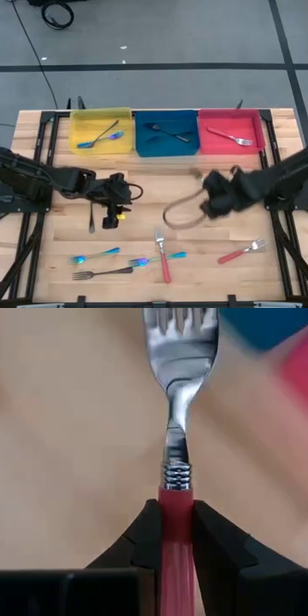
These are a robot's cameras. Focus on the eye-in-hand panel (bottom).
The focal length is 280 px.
From this vantage point, how far off is the spot at column 89, row 417 (inches)? Digits only. 9.2
What is the depth value of the spot at column 94, row 513 (inches)? Digits only. 8.8
Give me the range from the camera to the spot at column 114, row 380. Answer in inches. Digits only. 9.6
Report the point-to-point distance between the spot at column 216, row 408 and the spot at column 157, row 389. Answer in inches. Digits only. 2.2
Range to the spot at column 216, row 408 (inches)? Digits only. 10.0
Measure the straight-line distance from the spot at column 89, row 417 to the spot at column 196, row 474. Answer in inches. Digits only. 4.1
